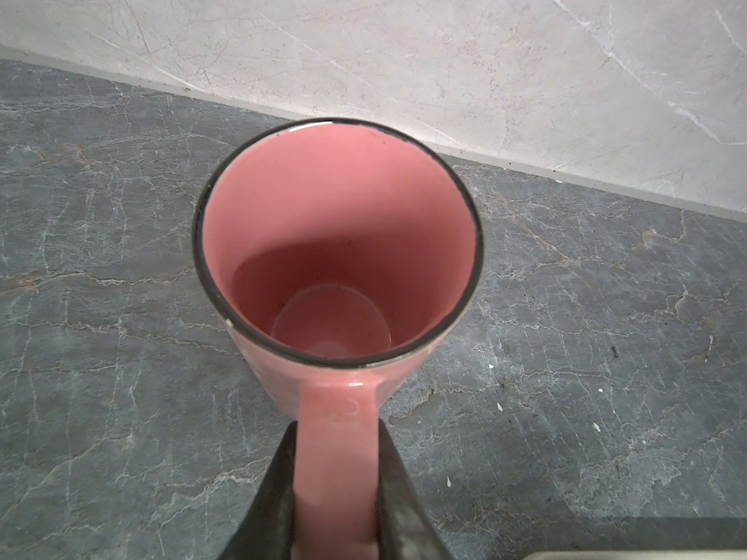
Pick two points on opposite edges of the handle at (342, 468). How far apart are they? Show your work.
Actual size ≈ 1.8 cm
Edges: (295, 468), (377, 468)
Size in pixels = 377 - 295 = 82 px
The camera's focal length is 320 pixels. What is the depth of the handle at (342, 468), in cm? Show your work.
Distance from the camera = focal length * actual size / size in pixels = 320 * 1.8 / 82 = 7.0 cm
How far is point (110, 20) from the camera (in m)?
0.26
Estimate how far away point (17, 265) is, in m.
0.18
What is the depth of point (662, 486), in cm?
20.5
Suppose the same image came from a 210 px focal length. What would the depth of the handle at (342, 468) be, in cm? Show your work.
Distance from the camera = focal length * actual size / size in pixels = 210 * 1.8 / 82 = 4.6 cm
